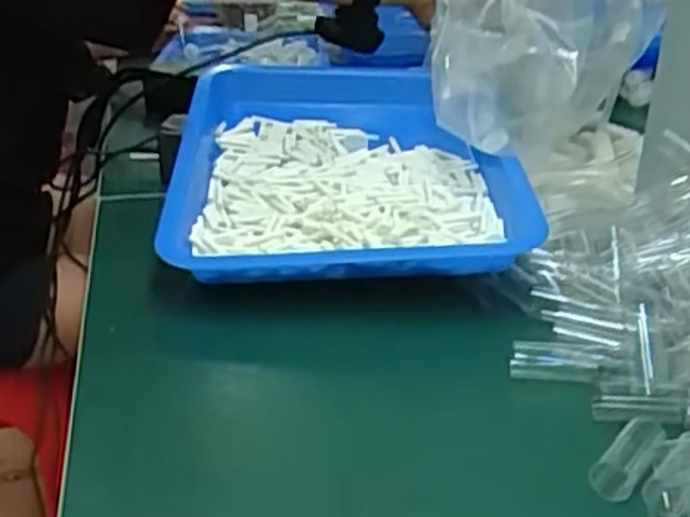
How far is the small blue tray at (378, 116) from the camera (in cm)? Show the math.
Edge pixels: (156, 227), (547, 227)
True size: about 31.1 cm
Size in the image = 547 - 156 = 391 px
Focal length: about 870 px
Distance from the camera = focal length * true size / size in the image = 870 * 31.1 / 391 = 69.2 cm
